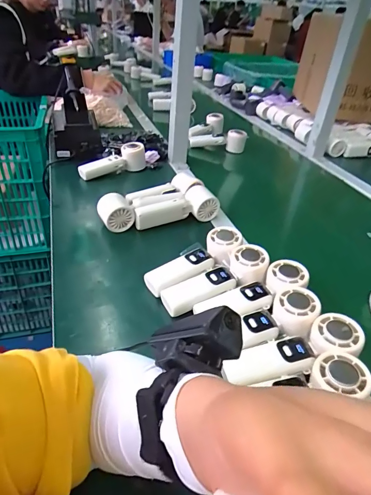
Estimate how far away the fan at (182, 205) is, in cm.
66.0
